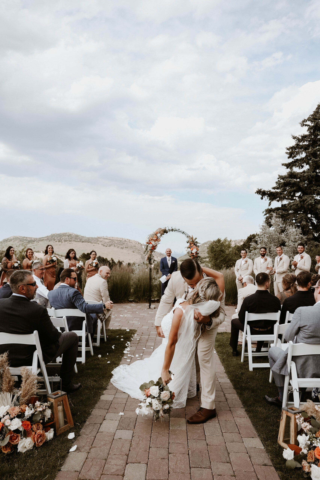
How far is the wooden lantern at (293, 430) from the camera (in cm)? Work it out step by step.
Edges: (292, 406), (286, 448)
Actual size ≈ 36.4 cm
Apparent size = √((292 − 286)² + (448 − 406)²) = 42 px
Focal length ≈ 330 px
Depth = focal length × actual size ÷ apparent size = 330 × 36.4 ÷ 42 = 286.0 cm
